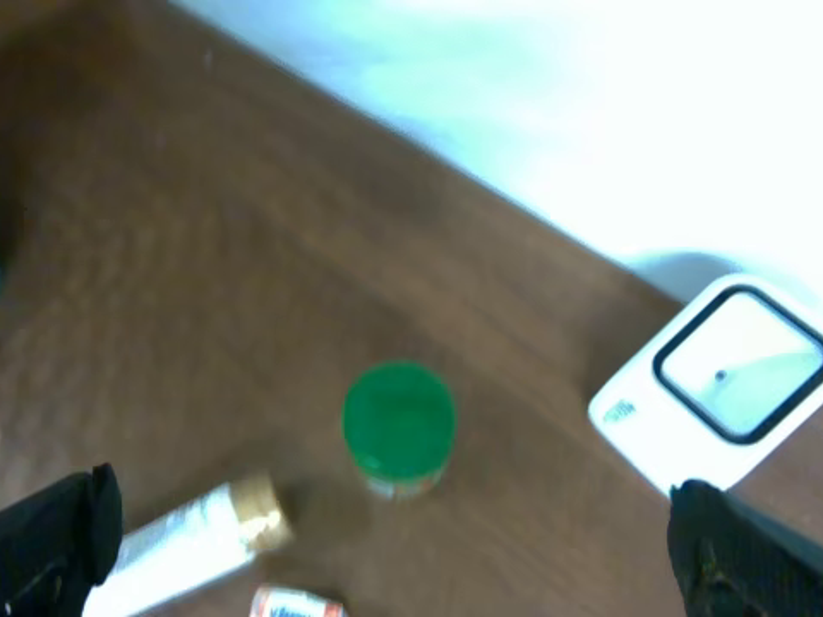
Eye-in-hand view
Question: If a crop box centered on the tan cap at 261,520 were slid until it was centered on the white barcode scanner, would it slide right or left?
Answer: right

Question: Nudge the white barcode scanner a little rightward in the picture: are the tan cap at 261,520 and the white barcode scanner then closer together or further apart?
Answer: further apart

Question: Calling sorted(objects, key=lambda o: o.y) on pixel coordinates with y pointing down, which is first, the white barcode scanner or the tan cap at 261,520?
Answer: the white barcode scanner

Question: After mirroring the image left-to-right, which would appear higher, the tan cap at 261,520 or the white barcode scanner?
Answer: the white barcode scanner

